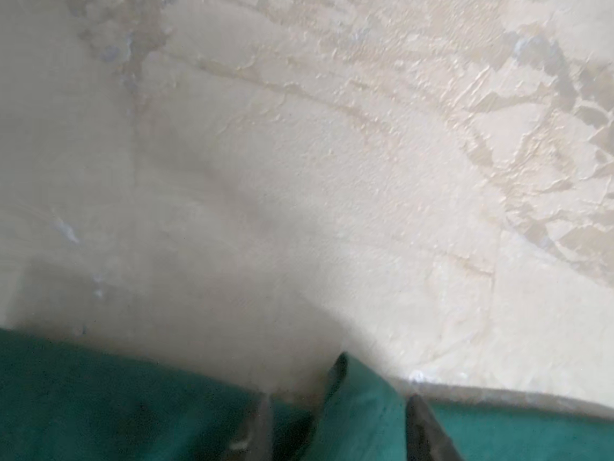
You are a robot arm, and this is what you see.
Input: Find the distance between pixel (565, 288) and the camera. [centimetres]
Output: 15.2 cm from the camera.
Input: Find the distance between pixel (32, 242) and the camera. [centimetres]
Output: 11.1 cm from the camera.
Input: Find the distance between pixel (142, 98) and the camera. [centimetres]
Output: 11.8 cm from the camera.
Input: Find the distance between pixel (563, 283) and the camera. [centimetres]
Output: 15.2 cm from the camera.
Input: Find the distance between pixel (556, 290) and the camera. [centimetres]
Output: 15.1 cm from the camera.
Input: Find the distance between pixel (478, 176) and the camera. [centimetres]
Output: 14.5 cm from the camera.
